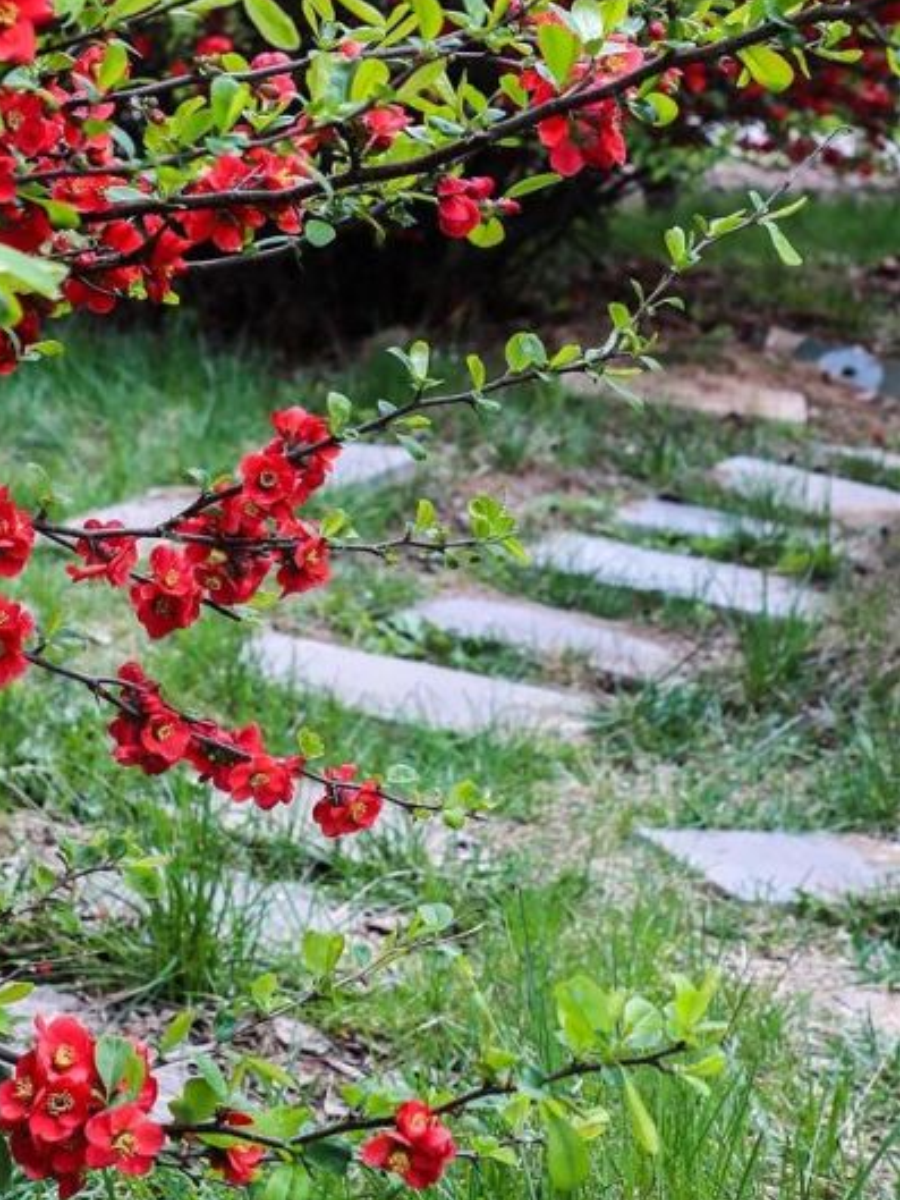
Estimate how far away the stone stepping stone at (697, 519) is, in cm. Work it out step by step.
Endpoints: (618, 509), (773, 538)
Real size ~ 33.2 cm
Apparent size = sqrt((773 - 618)**2 + (538 - 509)**2) = 158 px
Focal length ~ 2080 px
Depth = focal length * real size / apparent size = 2080 * 33.2 / 158 = 437.1 cm
